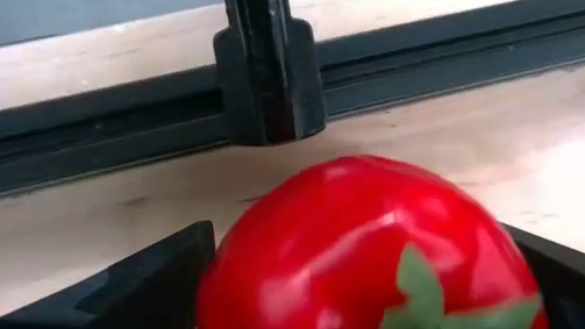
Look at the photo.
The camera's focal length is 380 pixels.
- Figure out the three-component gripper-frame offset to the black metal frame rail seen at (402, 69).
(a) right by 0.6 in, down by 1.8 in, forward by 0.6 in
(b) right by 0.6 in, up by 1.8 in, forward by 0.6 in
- b
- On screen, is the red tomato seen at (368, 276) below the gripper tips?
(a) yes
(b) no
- a
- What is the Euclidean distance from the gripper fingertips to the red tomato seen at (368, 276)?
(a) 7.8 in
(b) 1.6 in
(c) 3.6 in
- b
